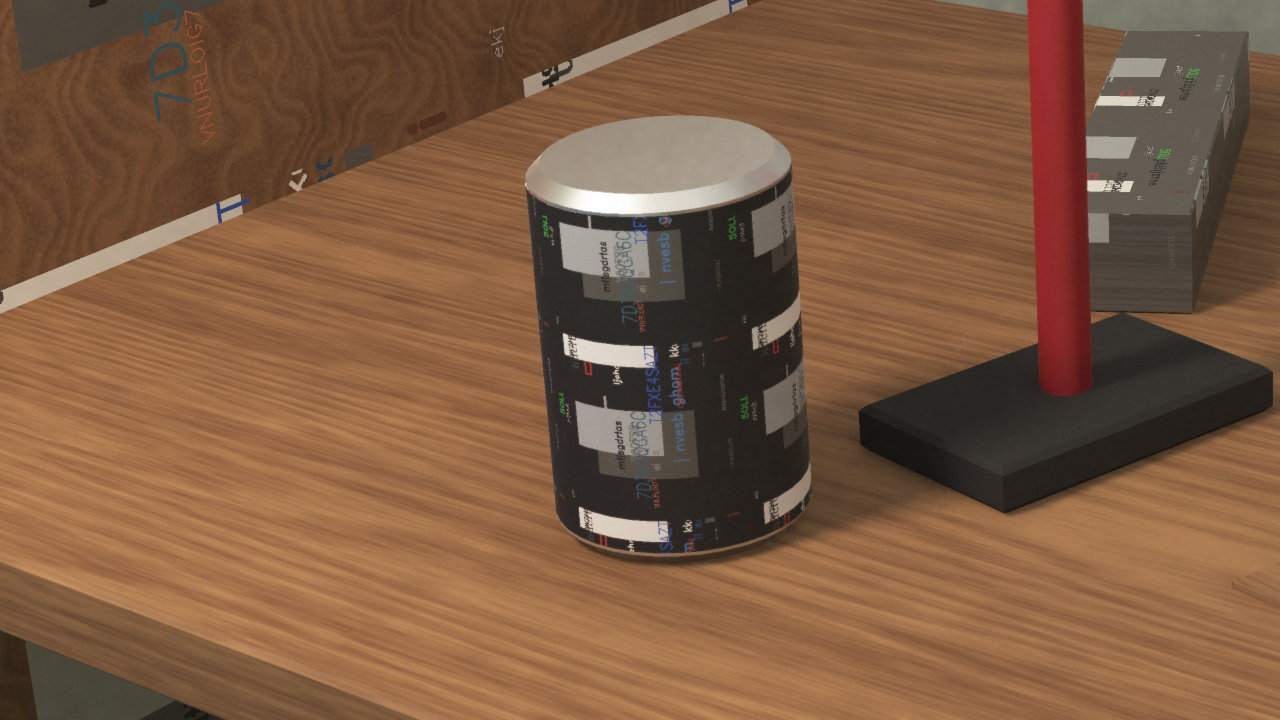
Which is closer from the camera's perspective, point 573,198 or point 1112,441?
point 573,198

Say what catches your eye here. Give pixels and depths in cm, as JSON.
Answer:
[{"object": "can", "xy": [671, 336], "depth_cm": 89.6}]

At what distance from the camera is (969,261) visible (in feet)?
3.695

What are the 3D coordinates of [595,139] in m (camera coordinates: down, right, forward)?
(-0.062, -0.013, 0.931)

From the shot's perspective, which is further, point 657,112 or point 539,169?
point 657,112

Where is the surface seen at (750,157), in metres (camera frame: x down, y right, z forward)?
(-0.056, 0.030, 0.906)

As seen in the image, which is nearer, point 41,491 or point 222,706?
point 222,706

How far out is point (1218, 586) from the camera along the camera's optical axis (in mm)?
888

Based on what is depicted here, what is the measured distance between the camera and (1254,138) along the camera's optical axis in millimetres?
1220

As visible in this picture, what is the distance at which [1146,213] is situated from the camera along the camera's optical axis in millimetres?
1057

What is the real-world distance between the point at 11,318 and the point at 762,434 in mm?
342

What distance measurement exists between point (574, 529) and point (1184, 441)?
18.4 centimetres

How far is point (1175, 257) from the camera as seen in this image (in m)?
1.060

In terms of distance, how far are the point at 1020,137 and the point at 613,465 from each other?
0.376 m

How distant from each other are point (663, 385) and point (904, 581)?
3.36 inches

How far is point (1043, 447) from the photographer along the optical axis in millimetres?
944

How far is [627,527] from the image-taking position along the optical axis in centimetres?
92.2

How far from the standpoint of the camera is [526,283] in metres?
1.139
